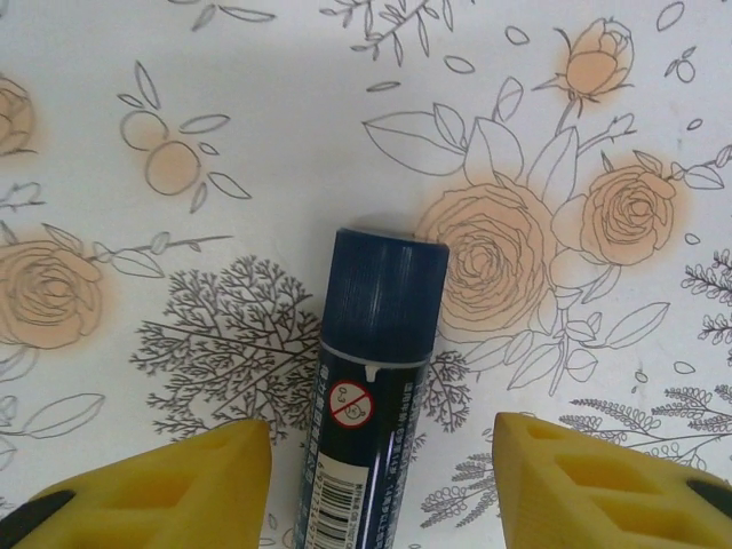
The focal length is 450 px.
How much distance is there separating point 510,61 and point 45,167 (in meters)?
0.111

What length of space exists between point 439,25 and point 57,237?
10.1 centimetres

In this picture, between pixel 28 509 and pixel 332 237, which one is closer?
pixel 28 509

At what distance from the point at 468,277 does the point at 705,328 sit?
72 millimetres

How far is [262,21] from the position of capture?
99 millimetres

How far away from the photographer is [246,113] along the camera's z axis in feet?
0.335

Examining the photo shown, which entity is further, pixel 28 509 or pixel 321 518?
pixel 321 518

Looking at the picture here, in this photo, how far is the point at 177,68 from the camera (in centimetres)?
9.9

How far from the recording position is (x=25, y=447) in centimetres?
10.9

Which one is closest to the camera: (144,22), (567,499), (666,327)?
(567,499)

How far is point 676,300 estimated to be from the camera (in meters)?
0.122

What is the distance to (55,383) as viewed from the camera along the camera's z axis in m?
0.107

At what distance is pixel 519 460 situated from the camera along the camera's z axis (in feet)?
0.246

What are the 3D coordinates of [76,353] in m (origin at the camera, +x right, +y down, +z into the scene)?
(-0.071, 0.019, 0.107)

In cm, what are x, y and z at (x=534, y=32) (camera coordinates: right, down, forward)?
(4.0, -5.8, 10.6)

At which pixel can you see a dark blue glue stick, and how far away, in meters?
[373,378], 0.095 meters

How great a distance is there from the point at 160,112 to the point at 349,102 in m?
0.043

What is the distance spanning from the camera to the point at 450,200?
0.111 meters
